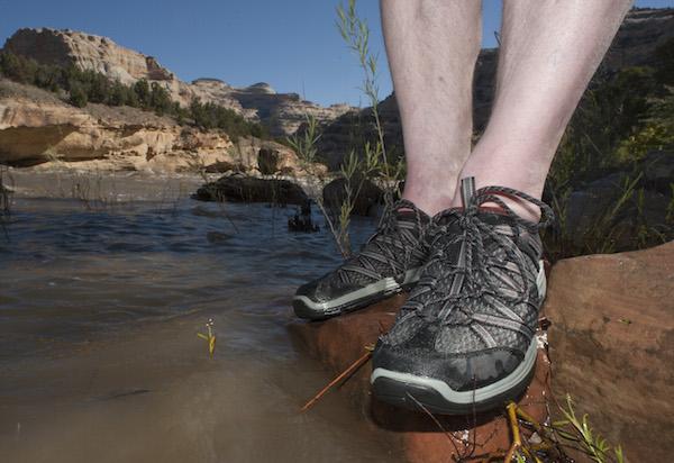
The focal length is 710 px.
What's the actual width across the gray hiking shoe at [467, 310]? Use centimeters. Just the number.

9.5

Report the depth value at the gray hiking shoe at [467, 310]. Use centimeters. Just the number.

51.0

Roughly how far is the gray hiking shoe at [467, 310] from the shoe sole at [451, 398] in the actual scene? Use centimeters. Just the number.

7.0

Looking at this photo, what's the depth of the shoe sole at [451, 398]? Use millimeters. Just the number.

470

